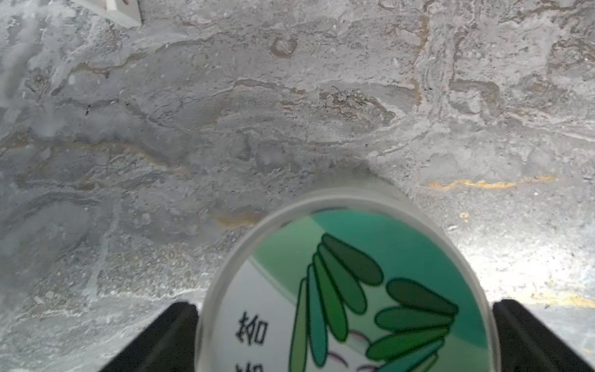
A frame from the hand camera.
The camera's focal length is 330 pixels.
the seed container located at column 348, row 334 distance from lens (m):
0.093
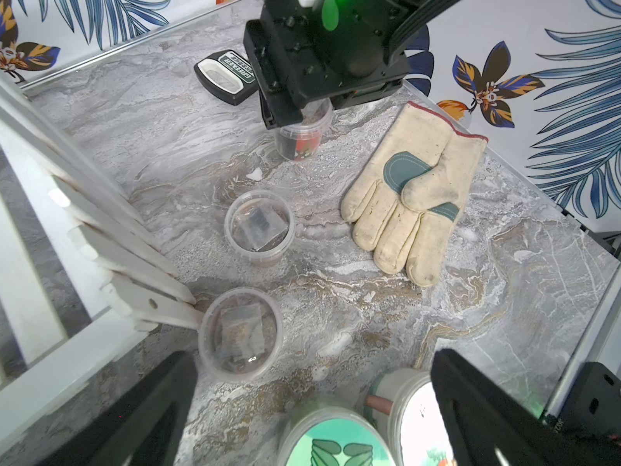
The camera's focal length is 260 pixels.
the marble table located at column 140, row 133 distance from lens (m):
0.356
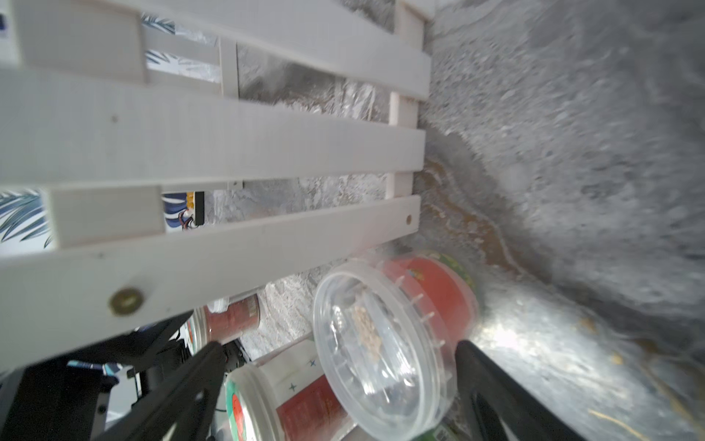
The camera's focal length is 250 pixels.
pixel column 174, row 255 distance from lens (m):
0.067
